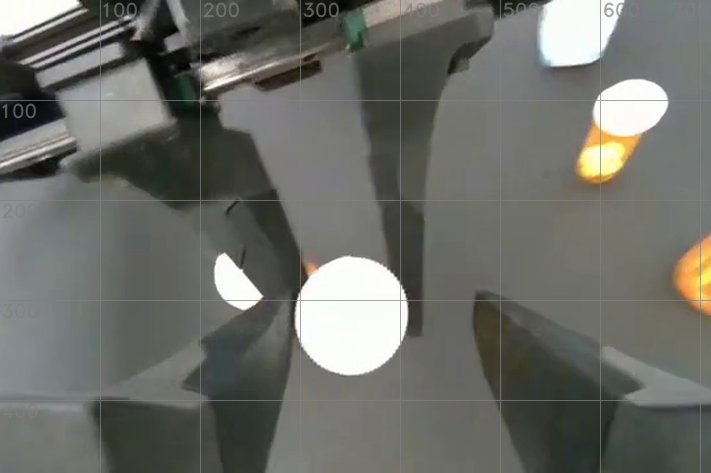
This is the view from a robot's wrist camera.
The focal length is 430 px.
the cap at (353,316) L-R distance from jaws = Left by 0.8 centimetres
